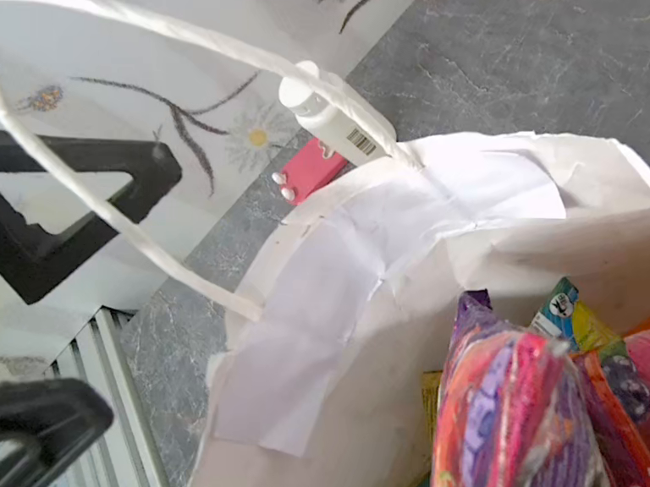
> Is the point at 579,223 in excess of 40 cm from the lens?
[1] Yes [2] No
[2]
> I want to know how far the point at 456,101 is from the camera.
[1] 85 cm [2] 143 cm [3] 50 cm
[3]
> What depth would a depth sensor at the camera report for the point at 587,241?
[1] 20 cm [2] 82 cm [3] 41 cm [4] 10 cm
[1]
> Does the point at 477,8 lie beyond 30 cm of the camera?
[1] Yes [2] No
[1]
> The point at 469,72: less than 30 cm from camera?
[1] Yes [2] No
[2]
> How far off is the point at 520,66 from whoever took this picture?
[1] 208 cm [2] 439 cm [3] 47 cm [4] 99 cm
[3]
